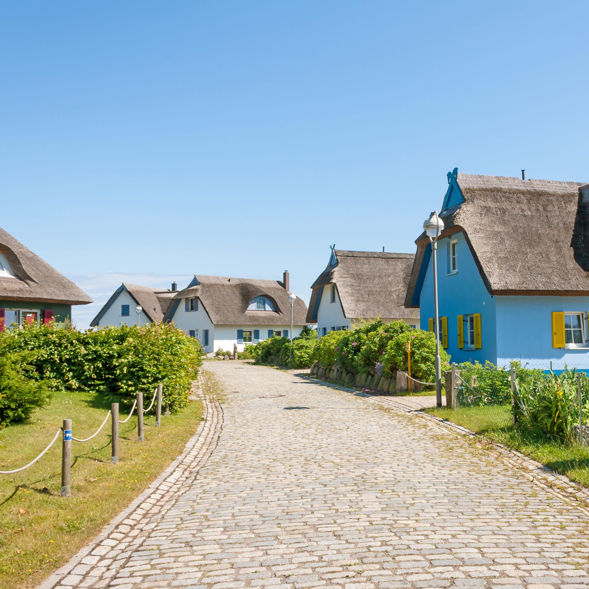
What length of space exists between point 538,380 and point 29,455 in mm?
8997

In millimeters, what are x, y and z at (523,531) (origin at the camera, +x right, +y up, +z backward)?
(2209, -2286, -5574)

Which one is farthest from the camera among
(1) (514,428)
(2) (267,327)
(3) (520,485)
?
(2) (267,327)

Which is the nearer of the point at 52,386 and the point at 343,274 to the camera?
the point at 52,386

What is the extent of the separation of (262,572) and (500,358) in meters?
16.5

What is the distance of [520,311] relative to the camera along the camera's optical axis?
1980cm

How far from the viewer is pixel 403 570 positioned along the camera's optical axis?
4.60m

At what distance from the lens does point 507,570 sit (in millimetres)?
4570

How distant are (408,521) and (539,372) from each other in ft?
23.1

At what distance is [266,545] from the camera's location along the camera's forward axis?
531 cm

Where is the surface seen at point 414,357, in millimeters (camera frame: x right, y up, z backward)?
(3703, -1930, -17828)

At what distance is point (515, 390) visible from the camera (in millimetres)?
10758

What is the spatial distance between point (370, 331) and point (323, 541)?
16.9 metres

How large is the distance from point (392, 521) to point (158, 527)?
2431 mm

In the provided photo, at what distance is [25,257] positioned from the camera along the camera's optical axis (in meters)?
25.0

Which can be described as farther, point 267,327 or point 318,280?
point 267,327

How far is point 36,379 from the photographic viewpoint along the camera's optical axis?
15.0 metres

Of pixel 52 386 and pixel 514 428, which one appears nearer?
pixel 514 428

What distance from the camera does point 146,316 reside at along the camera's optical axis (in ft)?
174

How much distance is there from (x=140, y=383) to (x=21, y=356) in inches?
113

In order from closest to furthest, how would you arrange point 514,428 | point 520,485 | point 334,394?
point 520,485 → point 514,428 → point 334,394

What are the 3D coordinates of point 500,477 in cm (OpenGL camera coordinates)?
(283, -251, -795)

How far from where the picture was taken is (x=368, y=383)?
20.2m
